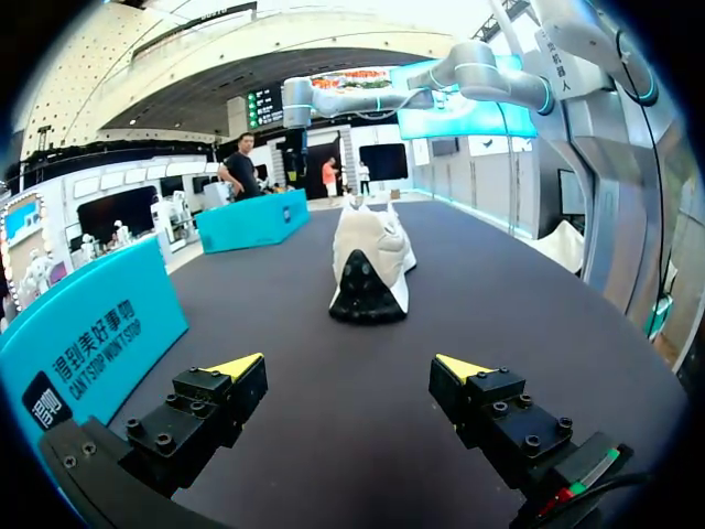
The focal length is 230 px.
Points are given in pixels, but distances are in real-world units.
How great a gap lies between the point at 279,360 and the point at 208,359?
0.296 ft

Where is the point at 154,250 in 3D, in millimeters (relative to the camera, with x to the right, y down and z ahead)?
(-257, -25, 225)

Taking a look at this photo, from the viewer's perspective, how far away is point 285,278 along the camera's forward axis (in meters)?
0.41

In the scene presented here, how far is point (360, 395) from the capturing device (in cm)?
17.0

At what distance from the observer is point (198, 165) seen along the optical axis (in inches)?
234.92

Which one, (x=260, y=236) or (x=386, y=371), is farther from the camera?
(x=260, y=236)

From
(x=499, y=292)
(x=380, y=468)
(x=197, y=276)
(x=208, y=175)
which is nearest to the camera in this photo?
(x=380, y=468)

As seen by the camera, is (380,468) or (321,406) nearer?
(380,468)

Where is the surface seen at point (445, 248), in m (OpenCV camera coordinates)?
(0.202, -0.046, 0.465)

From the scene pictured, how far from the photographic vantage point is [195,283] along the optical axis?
17.45 inches

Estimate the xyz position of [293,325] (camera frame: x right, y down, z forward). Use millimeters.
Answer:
(-69, 68, 273)

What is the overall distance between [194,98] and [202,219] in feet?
23.67

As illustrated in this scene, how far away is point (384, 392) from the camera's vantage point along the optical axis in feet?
0.55

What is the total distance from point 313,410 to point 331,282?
0.23 meters

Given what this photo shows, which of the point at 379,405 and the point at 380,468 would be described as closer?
the point at 380,468

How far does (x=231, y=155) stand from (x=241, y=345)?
2.71 m

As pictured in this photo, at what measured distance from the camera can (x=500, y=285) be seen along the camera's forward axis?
0.29 metres

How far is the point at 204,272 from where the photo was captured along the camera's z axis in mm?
504

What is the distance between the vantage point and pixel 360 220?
0.24 metres

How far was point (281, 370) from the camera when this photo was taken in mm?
202

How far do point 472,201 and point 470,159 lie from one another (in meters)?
0.98

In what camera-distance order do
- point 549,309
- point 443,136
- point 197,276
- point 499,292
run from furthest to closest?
point 443,136 > point 197,276 > point 499,292 > point 549,309

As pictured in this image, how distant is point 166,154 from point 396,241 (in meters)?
7.89
